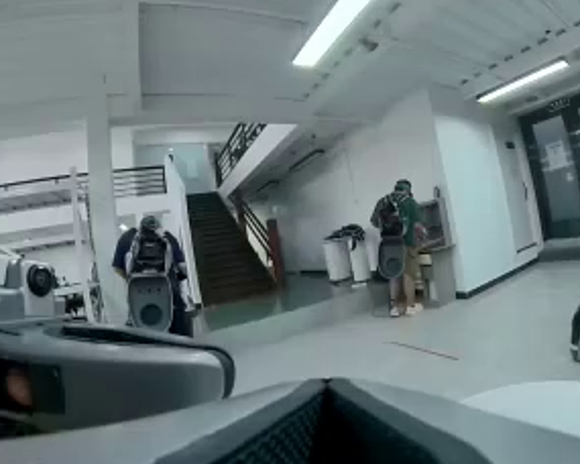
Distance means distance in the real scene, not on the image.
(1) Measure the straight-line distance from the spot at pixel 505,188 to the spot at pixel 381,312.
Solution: Taking depth into account, the spot at pixel 505,188 and the spot at pixel 381,312 are 2.58 m apart.
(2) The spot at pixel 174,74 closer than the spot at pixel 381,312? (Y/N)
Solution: Y.
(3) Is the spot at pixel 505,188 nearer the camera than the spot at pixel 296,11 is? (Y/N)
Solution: N.
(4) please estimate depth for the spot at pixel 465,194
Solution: From where the picture was taken, the spot at pixel 465,194 is about 3.36 m away.
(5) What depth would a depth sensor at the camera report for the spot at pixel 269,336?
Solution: From the viewpoint of this photo, the spot at pixel 269,336 is 3.38 m away.
